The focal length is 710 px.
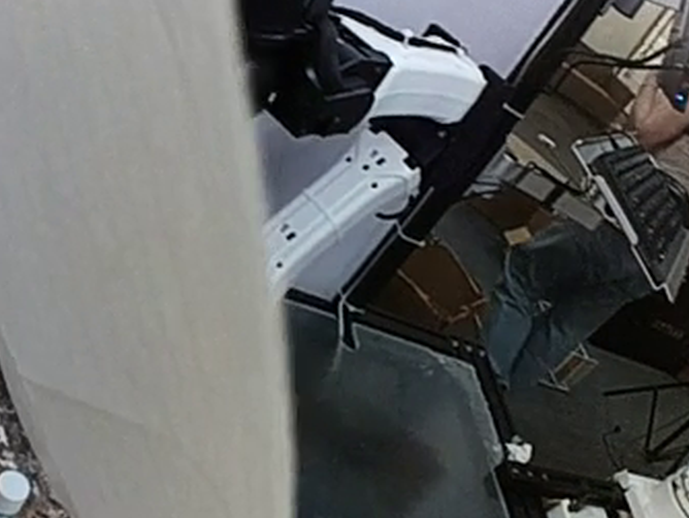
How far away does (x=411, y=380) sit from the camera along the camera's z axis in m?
0.941

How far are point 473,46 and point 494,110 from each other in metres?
0.183

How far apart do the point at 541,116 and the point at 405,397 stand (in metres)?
0.387

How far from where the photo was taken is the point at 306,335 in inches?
34.42

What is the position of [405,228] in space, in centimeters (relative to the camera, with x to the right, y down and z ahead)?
(7.5, -3.8, 87.2)

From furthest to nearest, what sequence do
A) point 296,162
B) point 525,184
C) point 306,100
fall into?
point 525,184 → point 296,162 → point 306,100

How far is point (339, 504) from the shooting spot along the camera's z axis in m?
0.701

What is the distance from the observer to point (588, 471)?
104.59 inches

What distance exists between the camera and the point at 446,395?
37.93 inches

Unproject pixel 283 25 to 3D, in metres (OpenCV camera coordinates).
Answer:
(-0.028, -0.114, 0.333)

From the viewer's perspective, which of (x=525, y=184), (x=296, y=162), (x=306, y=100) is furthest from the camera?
(x=525, y=184)

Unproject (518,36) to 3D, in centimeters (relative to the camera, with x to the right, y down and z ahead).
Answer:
(19.8, -24.3, 74.7)

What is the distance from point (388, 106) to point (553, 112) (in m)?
0.388

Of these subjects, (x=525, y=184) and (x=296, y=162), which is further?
(x=525, y=184)

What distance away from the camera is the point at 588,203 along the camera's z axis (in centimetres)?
89.5

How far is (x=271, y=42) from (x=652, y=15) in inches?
22.41

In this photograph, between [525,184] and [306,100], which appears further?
[525,184]

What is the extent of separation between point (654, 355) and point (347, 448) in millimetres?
3552

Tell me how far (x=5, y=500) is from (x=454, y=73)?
0.447 metres

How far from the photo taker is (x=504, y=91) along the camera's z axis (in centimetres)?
59.2

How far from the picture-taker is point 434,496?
0.794m

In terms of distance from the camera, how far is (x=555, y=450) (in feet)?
8.648
